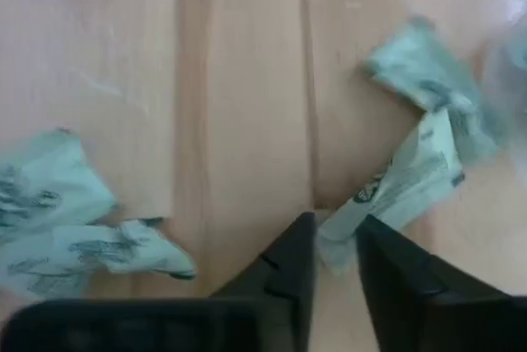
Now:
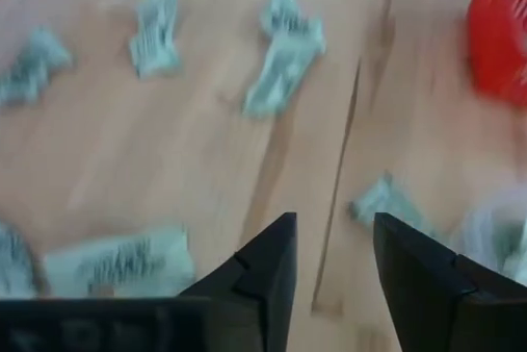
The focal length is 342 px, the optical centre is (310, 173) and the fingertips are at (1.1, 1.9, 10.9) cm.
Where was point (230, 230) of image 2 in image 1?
[154, 117]
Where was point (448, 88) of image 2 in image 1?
out of view
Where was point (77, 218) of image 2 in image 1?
out of view
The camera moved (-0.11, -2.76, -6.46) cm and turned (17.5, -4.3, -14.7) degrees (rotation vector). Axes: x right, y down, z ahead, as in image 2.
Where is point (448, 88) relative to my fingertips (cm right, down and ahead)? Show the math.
Same point in image 1: out of view, so can't triangulate
Depth by eye: about 24.3 cm
Right of the camera = (x - centre x) * depth / focal length = (448 - 310) * 24.3 / 342 = 9.8 cm
Down from the camera = (y - centre y) * depth / focal length = (88 - 173) * 24.3 / 342 = -6.0 cm
Offset = (right, down, depth) - fingertips = (9.8, -6.0, 24.3) - (1.1, 1.9, 10.9) = (8.7, -7.9, 13.4) cm
Is that point where the fingertips would close? no
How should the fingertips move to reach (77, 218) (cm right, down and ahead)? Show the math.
Same point in image 1: out of view, so can't triangulate
Depth by eye: about 16.3 cm
Right of the camera: about -11.3 cm
Down from the camera: about 2.2 cm
Offset = (right, down, depth) - fingertips = (-11.3, 2.2, 16.3) - (1.1, 1.9, 10.9) = (-12.4, 0.3, 5.4) cm
Is that point where the fingertips would close? no
